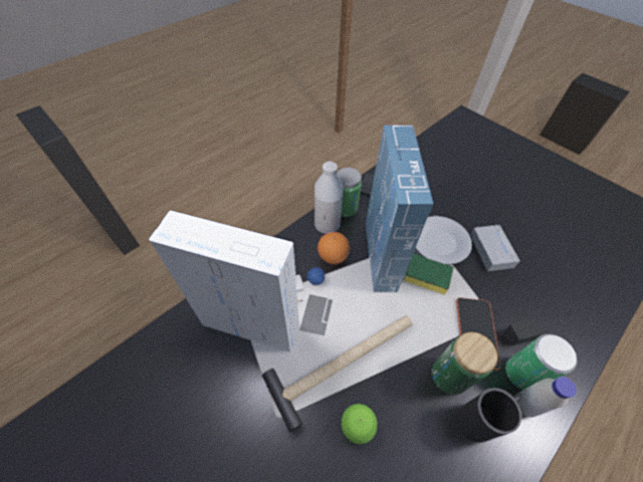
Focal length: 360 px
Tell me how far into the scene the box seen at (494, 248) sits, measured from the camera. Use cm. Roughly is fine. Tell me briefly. 83 cm or so.
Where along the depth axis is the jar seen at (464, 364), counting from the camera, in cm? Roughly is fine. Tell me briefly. Looks like 56 cm.
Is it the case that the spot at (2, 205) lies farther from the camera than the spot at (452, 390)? Yes
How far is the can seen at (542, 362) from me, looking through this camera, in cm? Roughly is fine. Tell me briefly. That's 59 cm.
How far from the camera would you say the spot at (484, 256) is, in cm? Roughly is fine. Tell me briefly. Maybe 84 cm.
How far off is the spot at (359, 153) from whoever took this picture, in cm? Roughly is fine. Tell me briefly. Its depth is about 233 cm.
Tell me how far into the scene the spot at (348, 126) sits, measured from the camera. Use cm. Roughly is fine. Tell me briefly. Somewhere near 249 cm.
